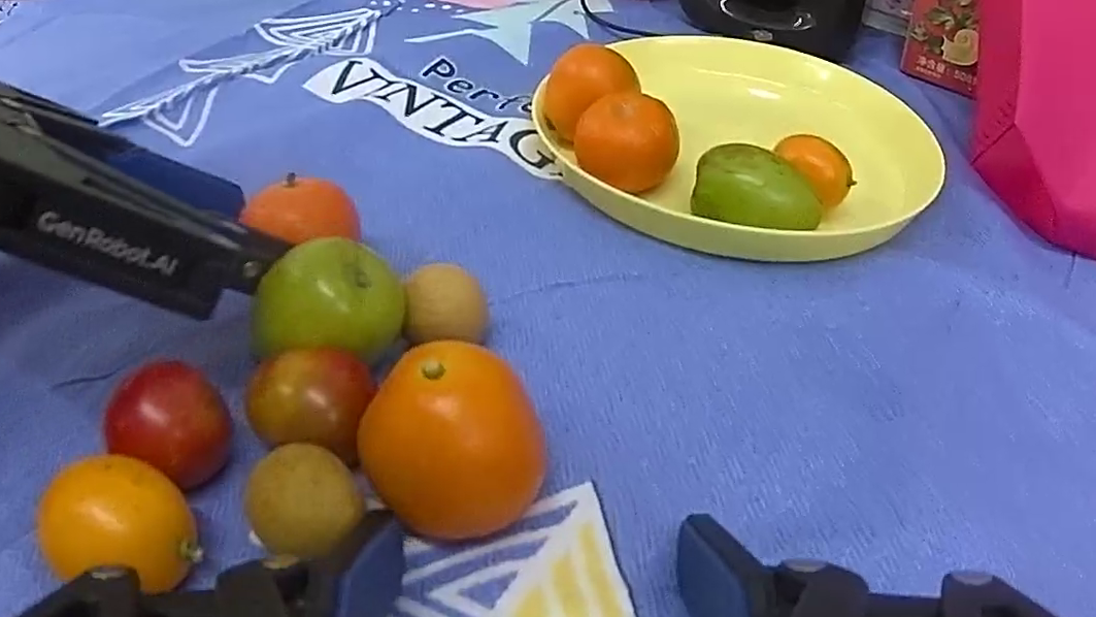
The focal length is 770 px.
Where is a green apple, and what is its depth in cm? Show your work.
Pixel: (326, 299)
Endpoints: (254, 296), (406, 303)
Size in pixels = sqrt((406 - 254)^2 + (303 - 296)^2) = 152 px
True size ≈ 3.9 cm
Distance = focal length * true size / size in pixels = 770 * 3.9 / 152 = 19.8 cm
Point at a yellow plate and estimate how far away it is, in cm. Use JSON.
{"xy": [911, 179], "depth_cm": 29.5}
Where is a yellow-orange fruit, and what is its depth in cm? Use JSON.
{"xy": [118, 521], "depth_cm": 13.1}
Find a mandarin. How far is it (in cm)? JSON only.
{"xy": [300, 209], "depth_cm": 22.6}
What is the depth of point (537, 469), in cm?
15.6
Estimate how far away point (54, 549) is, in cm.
12.9
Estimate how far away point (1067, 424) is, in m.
0.201
